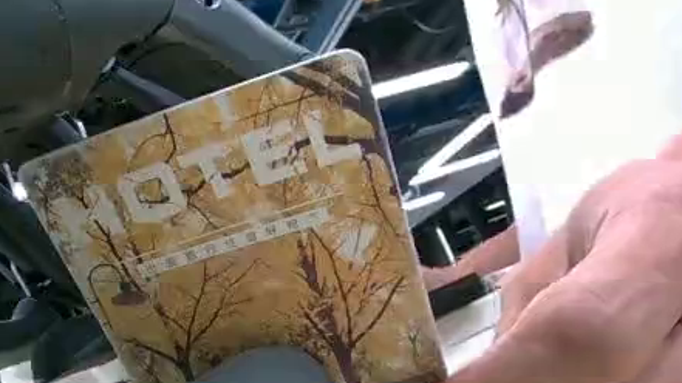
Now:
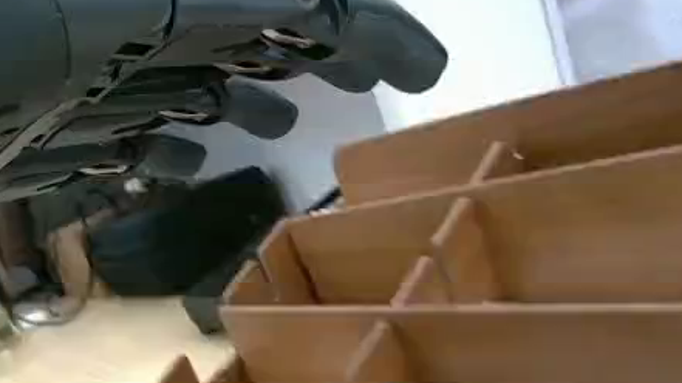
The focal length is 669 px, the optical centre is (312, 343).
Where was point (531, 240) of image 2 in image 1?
out of view
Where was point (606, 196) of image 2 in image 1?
out of view
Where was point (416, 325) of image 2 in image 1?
out of view
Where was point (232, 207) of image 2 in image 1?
out of view
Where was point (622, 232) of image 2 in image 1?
out of view
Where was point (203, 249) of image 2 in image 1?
out of view
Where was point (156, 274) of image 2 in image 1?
out of view
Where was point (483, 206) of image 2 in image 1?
out of view
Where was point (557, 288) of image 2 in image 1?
out of view
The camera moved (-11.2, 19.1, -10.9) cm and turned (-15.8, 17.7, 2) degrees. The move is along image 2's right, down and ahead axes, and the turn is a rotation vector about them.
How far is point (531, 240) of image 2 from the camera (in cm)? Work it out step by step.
In image 1: out of view, so can't triangulate
Estimated depth ≈ 20.8 cm
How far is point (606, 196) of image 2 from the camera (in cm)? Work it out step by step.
In image 1: out of view, so can't triangulate
Estimated depth ≈ 18.4 cm
